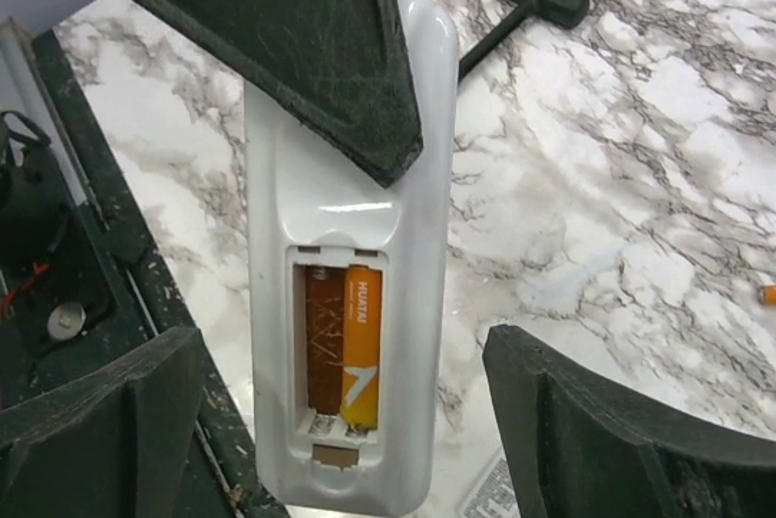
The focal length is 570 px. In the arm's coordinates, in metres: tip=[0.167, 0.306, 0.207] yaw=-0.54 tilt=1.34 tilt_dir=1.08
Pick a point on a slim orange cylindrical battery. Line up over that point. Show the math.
Slim orange cylindrical battery: pixel (772, 294)
Where the gripper would land: (343, 340)
Offset right in the image ≈ 0.192 m
Offset up in the image ≈ 0.071 m
Image right, in the arm's axes = (cos(yaw), sin(yaw)) = (cos(-0.54), sin(-0.54)) = (0.858, -0.514)
Image up, in the arm's axes = (-sin(yaw), cos(yaw)) = (0.514, 0.858)
Move = offset right * image right + offset up * image up = 0.192 * (0.858, -0.514) + 0.071 * (0.514, 0.858) = (0.201, -0.038) m
New position = tip + move = (0.167, 0.306) + (0.201, -0.038) = (0.368, 0.268) m
Length of the move = sqrt(0.201^2 + (-0.038)^2) = 0.205 m
Lined up to begin with (within 0.02 m)? 0.205 >= 0.02, so no
